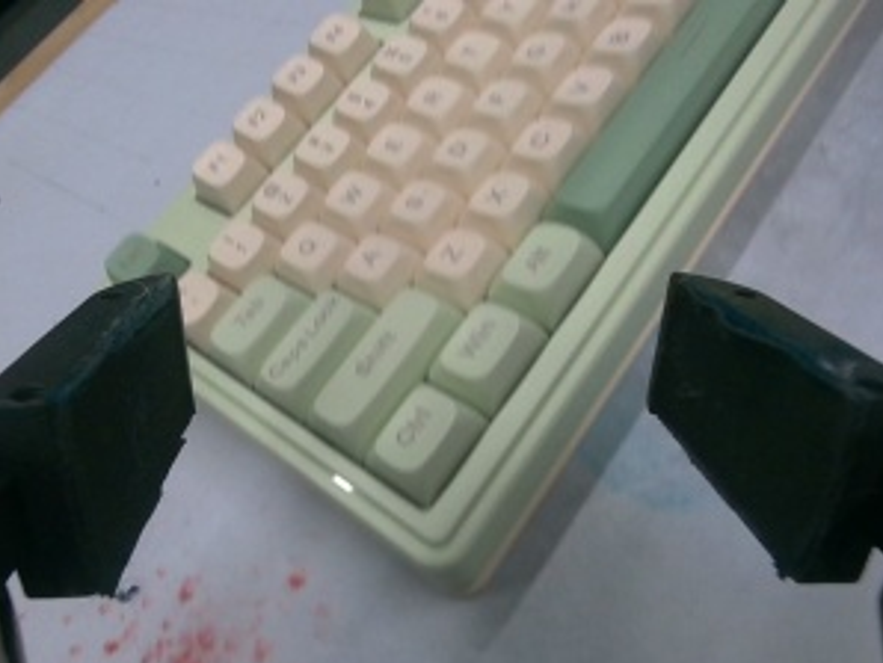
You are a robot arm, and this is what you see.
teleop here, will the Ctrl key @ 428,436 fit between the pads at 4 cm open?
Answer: Yes
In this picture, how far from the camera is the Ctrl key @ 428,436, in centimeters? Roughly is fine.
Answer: 13
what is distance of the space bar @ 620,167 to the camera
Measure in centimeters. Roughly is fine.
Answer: 15
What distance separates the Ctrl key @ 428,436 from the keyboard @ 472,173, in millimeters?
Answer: 72
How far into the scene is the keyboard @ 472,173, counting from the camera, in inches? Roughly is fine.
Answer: 6
